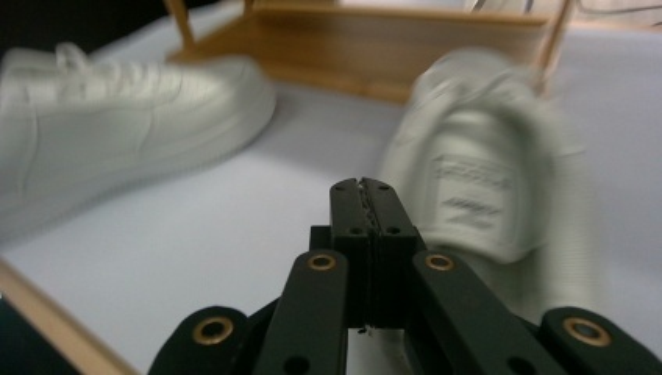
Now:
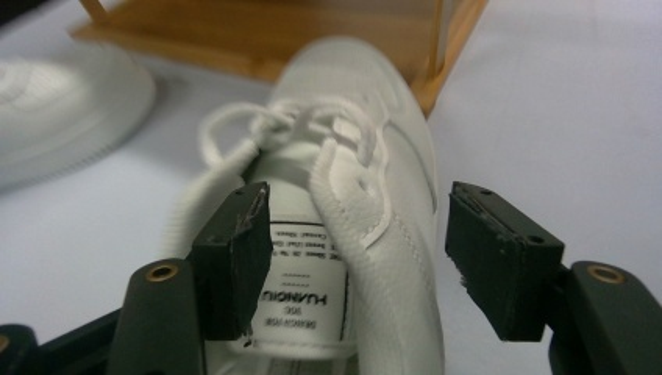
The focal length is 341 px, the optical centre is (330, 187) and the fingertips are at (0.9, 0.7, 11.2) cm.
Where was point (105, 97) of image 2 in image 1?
[244, 102]
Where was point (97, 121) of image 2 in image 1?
[235, 123]
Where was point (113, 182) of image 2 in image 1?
[246, 178]
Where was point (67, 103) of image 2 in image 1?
[217, 105]
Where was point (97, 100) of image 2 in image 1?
[238, 105]
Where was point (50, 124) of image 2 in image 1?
[198, 123]
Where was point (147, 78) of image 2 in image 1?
[272, 91]
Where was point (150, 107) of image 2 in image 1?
[271, 117]
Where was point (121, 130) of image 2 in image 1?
[249, 134]
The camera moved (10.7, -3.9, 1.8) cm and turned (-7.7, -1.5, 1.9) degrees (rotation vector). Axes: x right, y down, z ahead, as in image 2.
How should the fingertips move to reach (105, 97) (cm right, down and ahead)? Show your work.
Same point in image 1: (244, 102)
Lens distortion: small
Corrected for the turn = (244, 102) rotated by (7.7, 1.5, -1.9) degrees = (246, 55)
Shift in x = 246 - 105 = 141 px
Pixels from centre = 246 - 330 = -84 px
Depth = (focal length * move right - pixels from centre * move ahead) / shift = (341 * 10.7 - (-84) * 1.8) / 141 = (3648.7 - (-151.2)) / 141 = 3799.9 / 141 = 26.9 cm
Right of the camera: about -17.9 cm
Down from the camera: about -7.2 cm
Offset = (right, down, depth) - fingertips = (-17.9, -7.2, 26.9) - (0.9, 0.7, 11.2) = (-18.8, -7.9, 15.7) cm
If I closed now, would that point be between the fingertips? no
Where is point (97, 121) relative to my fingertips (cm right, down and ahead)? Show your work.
Same point in image 1: (235, 123)
Lens distortion: small
Corrected for the turn = (235, 123) rotated by (7.7, 1.5, -1.9) degrees = (239, 78)
Shift in x = 239 - 97 = 142 px
Pixels from centre = 239 - 330 = -91 px
Depth = (focal length * move right - pixels from centre * move ahead) / shift = (341 * 10.7 - (-91) * 1.8) / 142 = (3648.7 - (-163.8)) / 142 = 3812.5 / 142 = 26.8 cm
Right of the camera: about -18.5 cm
Down from the camera: about -5.2 cm
Offset = (right, down, depth) - fingertips = (-18.5, -5.2, 26.8) - (0.9, 0.7, 11.2) = (-19.4, -5.9, 15.6) cm
If I closed now, would that point be between the fingertips? no
